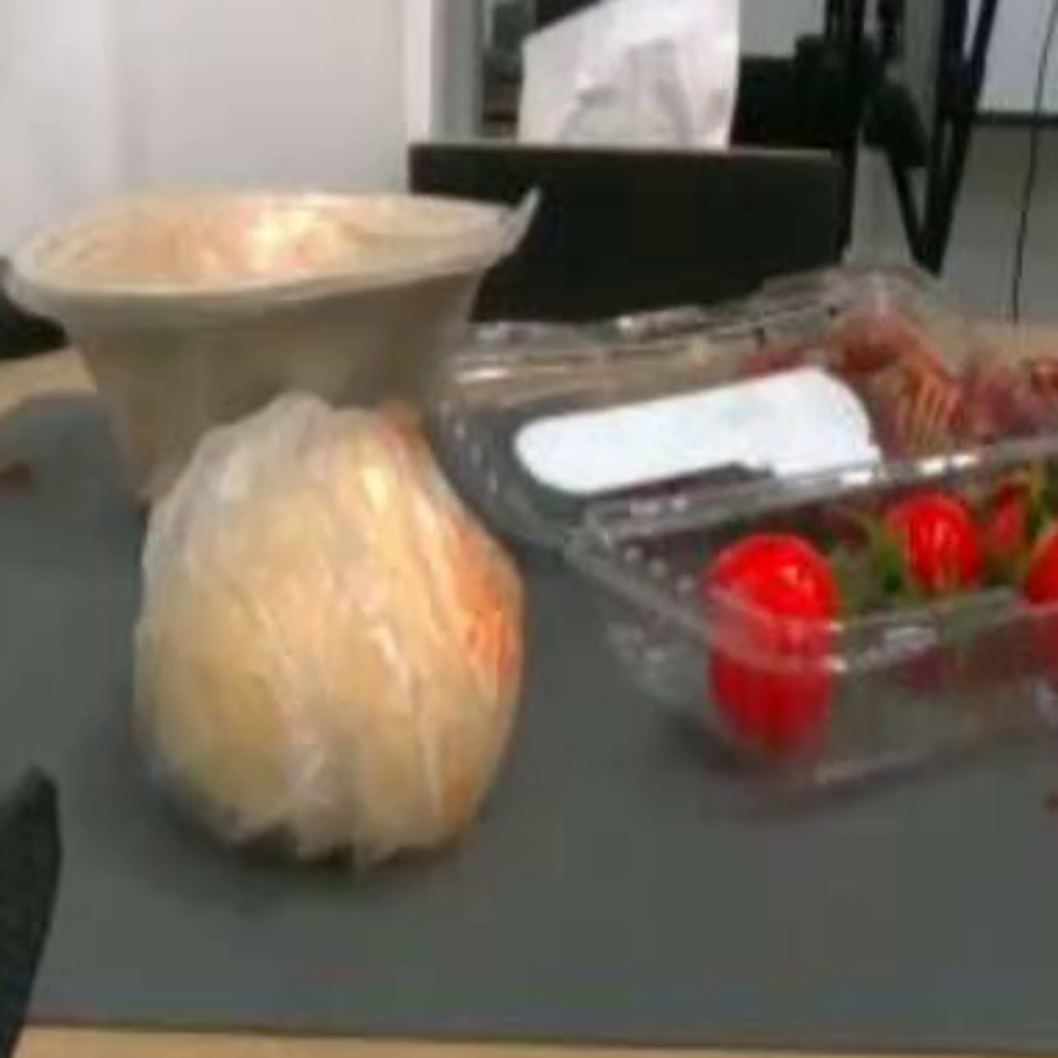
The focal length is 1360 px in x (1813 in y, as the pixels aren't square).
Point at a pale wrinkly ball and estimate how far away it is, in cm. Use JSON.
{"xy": [334, 609], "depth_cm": 24.4}
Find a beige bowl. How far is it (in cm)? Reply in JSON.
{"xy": [206, 304], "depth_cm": 37.3}
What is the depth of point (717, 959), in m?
0.237
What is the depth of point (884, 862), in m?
0.266
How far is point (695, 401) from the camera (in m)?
0.443
